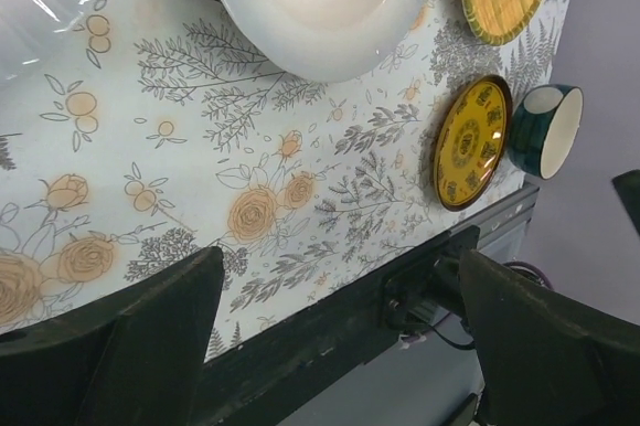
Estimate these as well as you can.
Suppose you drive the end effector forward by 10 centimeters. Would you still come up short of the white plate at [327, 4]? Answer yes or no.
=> Yes.
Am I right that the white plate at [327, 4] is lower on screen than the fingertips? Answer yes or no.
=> No.
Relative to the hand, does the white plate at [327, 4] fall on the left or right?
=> Left.
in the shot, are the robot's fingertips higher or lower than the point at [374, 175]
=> Lower.
